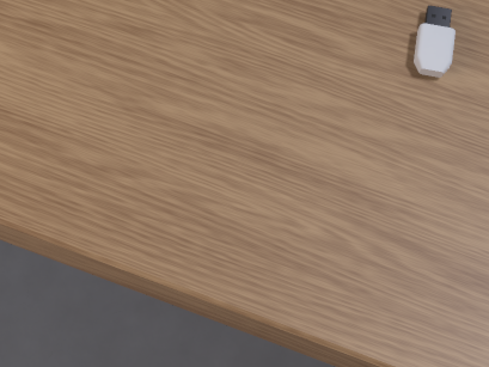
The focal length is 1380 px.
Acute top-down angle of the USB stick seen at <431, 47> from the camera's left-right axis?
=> Around 81 degrees.
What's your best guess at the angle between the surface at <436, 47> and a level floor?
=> Around 0 degrees.
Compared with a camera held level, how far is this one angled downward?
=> Around 68 degrees.
